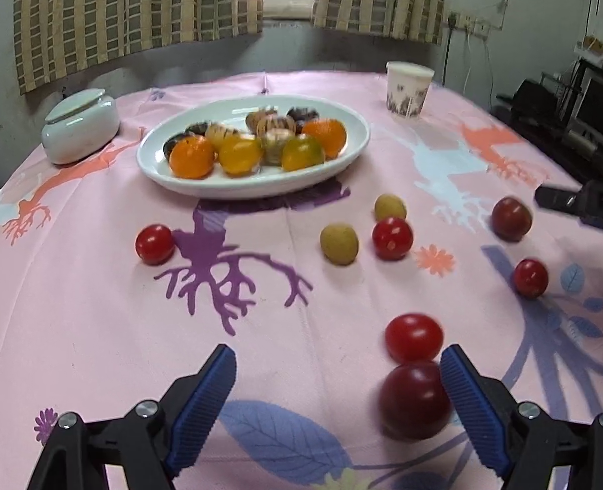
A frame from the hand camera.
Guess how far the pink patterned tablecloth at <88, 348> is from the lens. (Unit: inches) 6.2 inches
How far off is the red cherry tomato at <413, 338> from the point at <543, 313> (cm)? 12.8 centimetres
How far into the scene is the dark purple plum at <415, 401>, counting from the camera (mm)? 109 millimetres
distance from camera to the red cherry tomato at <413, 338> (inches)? 5.7 inches
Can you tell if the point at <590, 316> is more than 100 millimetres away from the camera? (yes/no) Yes
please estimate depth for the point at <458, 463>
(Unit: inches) 4.3 inches
